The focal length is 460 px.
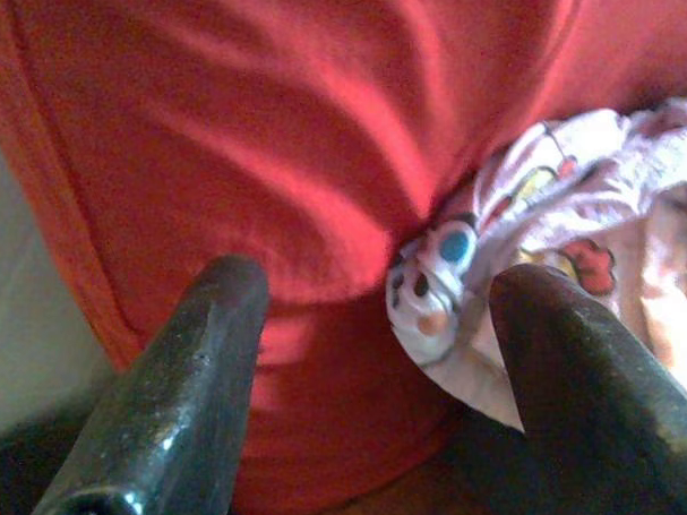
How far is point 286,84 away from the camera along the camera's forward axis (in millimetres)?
171

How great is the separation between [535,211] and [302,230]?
9.72 inches

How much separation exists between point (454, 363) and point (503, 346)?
0.32 m

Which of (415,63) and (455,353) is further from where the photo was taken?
(455,353)

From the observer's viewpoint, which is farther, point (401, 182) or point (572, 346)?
point (401, 182)

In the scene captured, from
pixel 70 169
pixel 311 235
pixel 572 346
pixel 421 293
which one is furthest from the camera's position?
pixel 421 293

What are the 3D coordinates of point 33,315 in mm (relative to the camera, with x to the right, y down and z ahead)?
(-260, 48, 380)

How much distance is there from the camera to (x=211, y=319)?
7.1cm

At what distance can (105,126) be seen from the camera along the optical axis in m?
0.16

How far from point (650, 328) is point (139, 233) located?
33.9cm

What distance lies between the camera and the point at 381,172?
0.853 feet

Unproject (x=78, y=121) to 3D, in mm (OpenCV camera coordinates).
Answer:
(-95, -49, 162)

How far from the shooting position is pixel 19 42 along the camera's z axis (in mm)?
139

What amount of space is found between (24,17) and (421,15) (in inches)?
5.38

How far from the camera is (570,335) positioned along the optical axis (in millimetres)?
71

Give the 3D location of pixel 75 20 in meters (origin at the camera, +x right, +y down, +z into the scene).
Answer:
(-0.080, -0.071, 0.135)

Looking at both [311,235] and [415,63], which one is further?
[311,235]

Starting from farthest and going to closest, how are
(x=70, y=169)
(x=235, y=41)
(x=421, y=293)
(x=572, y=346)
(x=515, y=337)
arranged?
(x=421, y=293), (x=70, y=169), (x=235, y=41), (x=515, y=337), (x=572, y=346)

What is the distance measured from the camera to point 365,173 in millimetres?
250

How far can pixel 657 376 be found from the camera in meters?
0.06

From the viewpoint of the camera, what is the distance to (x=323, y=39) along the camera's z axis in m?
0.16

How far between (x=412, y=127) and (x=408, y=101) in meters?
0.03

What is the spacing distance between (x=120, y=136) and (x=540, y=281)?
15.4 centimetres
